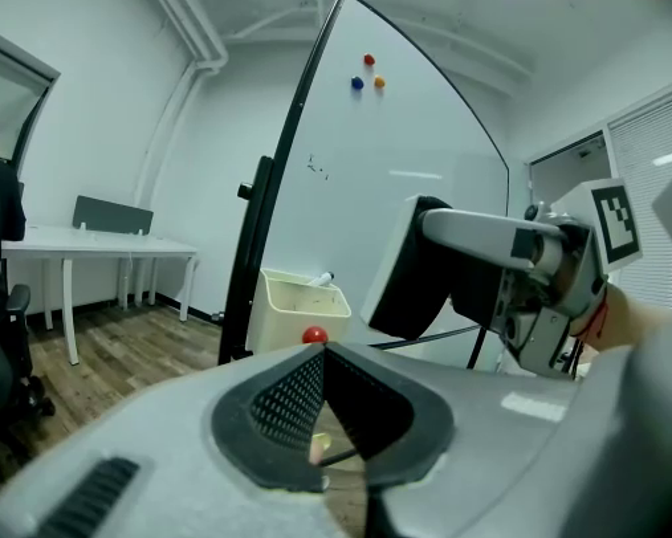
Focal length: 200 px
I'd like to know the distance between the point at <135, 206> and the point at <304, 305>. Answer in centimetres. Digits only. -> 231.6
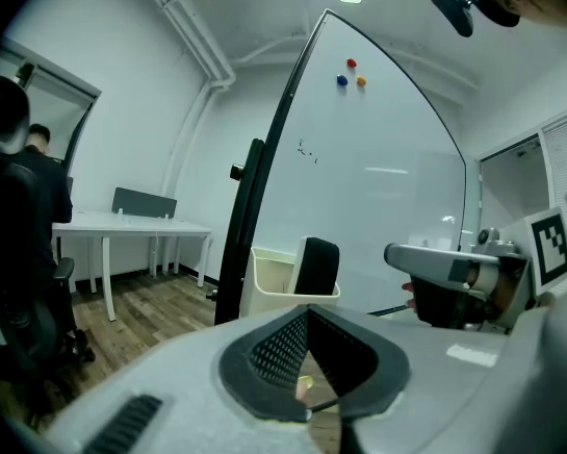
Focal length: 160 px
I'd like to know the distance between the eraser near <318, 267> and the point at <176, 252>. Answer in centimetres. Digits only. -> 250.3
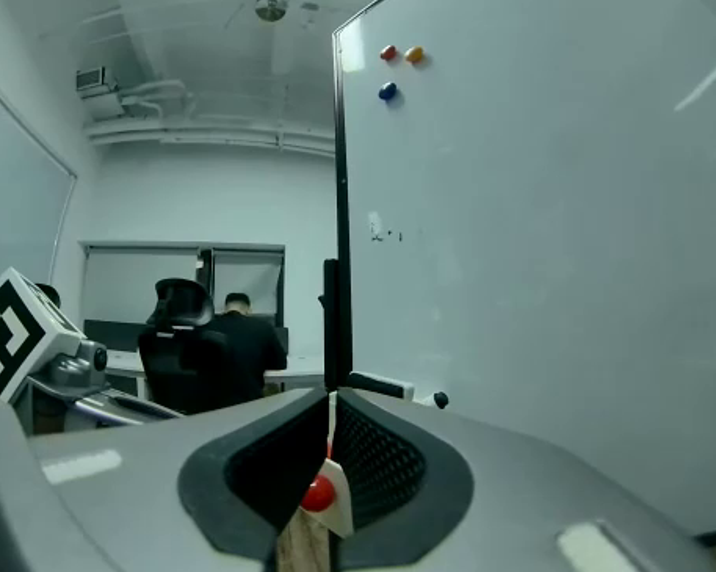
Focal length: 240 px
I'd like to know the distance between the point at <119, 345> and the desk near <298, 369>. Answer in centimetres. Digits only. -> 173.0
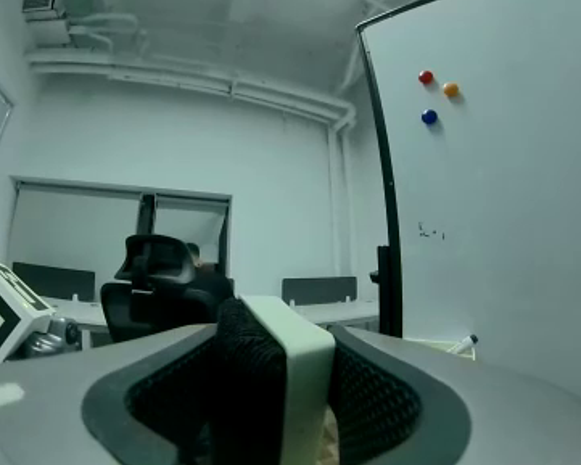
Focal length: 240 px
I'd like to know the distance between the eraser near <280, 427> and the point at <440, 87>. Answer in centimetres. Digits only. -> 56.1
